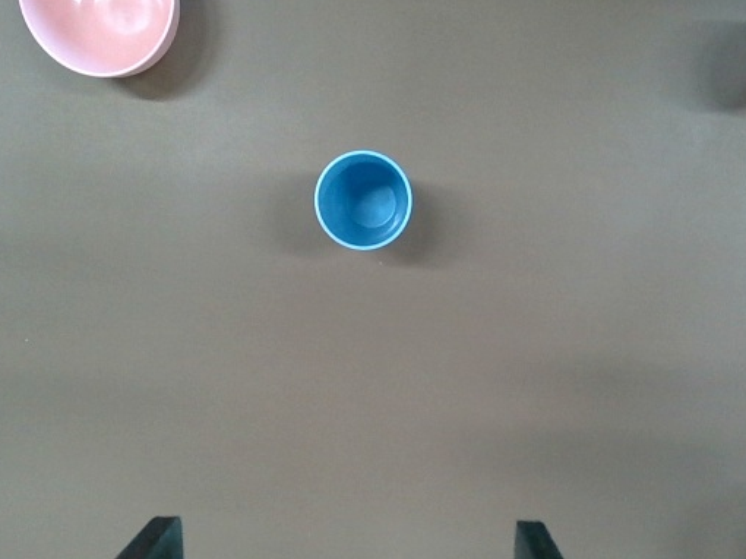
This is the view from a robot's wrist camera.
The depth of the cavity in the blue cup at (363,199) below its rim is 102 mm.
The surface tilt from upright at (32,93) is 90 deg.
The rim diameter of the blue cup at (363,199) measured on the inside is 70 mm.
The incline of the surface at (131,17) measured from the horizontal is 3 deg.
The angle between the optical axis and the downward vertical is 8 deg.
